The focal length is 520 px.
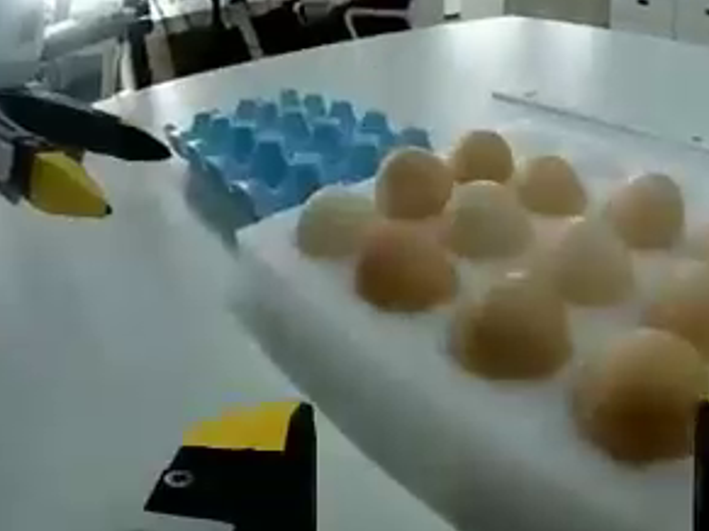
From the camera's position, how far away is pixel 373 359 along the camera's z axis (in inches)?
6.93

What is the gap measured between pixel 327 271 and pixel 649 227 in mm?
137

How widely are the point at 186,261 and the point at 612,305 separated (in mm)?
239

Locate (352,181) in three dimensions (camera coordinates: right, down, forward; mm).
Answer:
(-2, -52, 319)

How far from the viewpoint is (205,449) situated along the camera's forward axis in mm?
99

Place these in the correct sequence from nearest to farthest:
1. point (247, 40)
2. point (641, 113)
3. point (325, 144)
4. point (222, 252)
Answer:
1. point (222, 252)
2. point (325, 144)
3. point (641, 113)
4. point (247, 40)

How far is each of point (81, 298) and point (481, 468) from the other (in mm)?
247

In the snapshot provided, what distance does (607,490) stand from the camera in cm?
11.4

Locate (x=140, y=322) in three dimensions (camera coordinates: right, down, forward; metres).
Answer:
(-0.116, 0.034, 0.259)

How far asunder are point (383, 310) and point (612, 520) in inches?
4.32

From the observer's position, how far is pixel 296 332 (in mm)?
215

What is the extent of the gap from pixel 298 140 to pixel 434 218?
16.6 cm

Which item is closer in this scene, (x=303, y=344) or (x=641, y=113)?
(x=303, y=344)

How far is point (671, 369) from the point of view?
118mm

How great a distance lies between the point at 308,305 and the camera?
206 millimetres

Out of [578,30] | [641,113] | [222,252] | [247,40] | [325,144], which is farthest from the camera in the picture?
[247,40]

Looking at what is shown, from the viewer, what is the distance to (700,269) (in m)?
0.151

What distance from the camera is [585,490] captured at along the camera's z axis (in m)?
0.116

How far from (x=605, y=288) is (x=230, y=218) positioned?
9.95 inches

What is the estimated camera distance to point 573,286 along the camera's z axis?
17.3cm

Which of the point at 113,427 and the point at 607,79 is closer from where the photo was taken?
the point at 113,427

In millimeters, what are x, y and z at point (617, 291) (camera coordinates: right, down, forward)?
(93, 12, 168)

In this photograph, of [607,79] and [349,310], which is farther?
[607,79]
